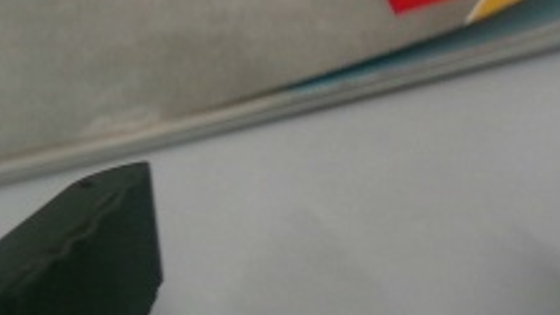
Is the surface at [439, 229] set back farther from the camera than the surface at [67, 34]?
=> no
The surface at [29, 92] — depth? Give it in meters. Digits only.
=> 0.149
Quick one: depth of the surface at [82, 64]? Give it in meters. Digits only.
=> 0.151
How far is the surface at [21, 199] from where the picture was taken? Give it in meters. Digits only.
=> 0.135
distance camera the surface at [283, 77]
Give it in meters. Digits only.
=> 0.141
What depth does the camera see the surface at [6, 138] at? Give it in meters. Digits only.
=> 0.143
